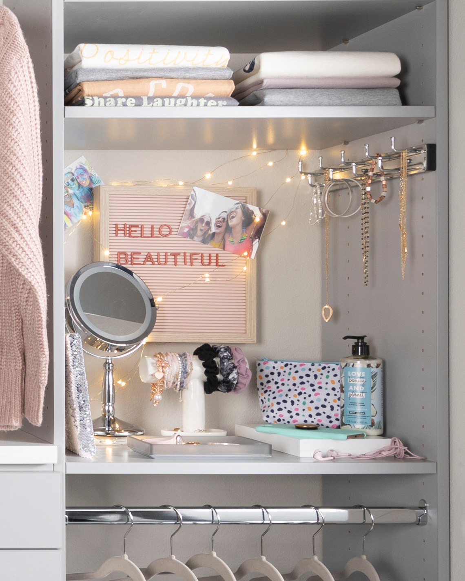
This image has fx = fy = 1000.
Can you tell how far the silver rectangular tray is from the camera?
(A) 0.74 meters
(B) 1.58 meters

(B)

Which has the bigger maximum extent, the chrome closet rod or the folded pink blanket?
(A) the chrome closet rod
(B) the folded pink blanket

(A)

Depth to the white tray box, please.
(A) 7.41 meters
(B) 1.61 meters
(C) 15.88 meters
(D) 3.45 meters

(B)

